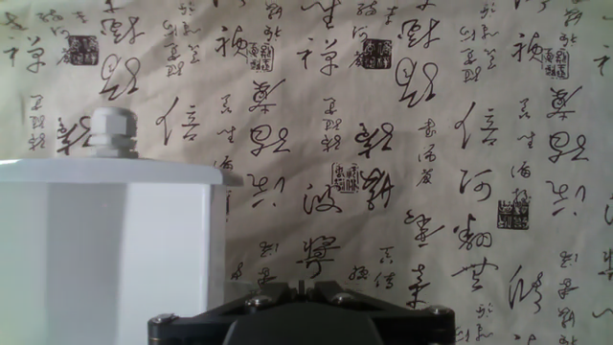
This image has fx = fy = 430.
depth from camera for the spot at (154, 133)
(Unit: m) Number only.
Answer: 0.445
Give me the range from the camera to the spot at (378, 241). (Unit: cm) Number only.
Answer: 44.0
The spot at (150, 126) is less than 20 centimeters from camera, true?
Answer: nope
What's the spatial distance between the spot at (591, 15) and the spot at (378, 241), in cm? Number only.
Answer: 32.0
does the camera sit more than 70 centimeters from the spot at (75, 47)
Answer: nope
